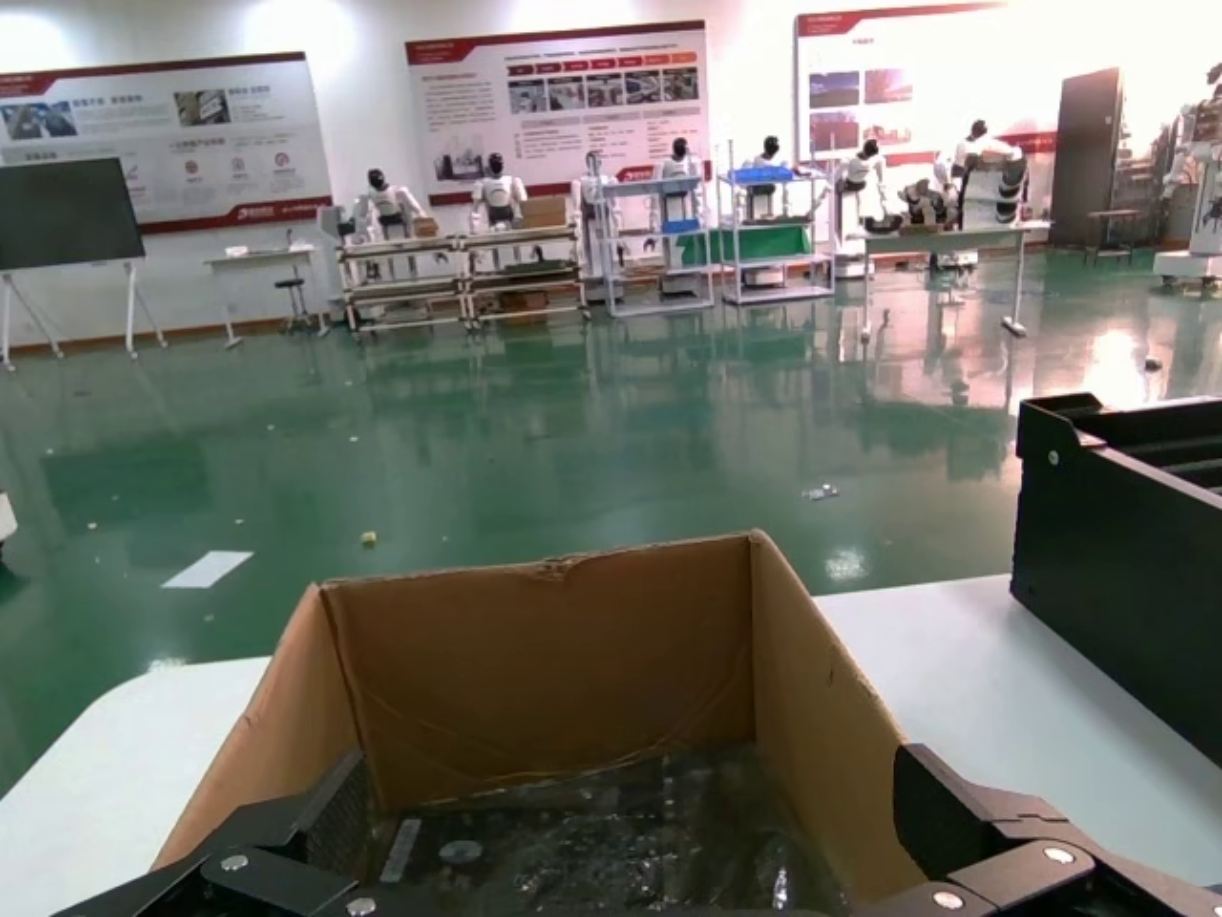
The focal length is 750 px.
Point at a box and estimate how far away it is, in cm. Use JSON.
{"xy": [493, 677], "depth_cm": 41.3}
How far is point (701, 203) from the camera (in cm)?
644.0
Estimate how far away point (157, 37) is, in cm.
579.7
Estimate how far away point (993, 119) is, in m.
6.384
